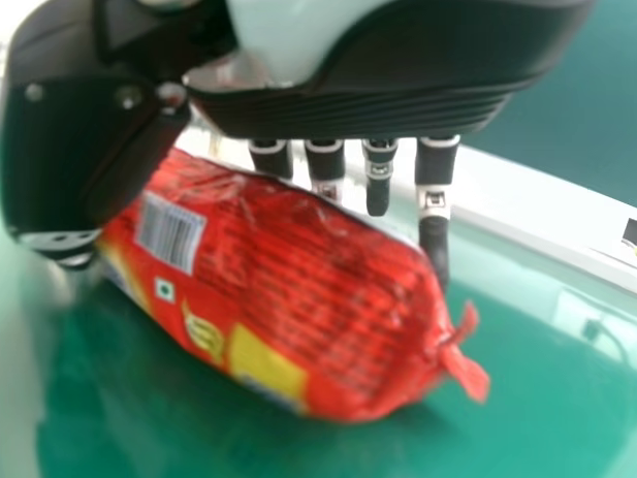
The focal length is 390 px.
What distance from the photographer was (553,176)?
1.326 ft

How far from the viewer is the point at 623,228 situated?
318 millimetres

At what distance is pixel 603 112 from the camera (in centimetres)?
35.1

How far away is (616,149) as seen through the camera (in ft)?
1.133

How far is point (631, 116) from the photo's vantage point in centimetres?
32.7

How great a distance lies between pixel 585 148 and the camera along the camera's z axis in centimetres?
37.2
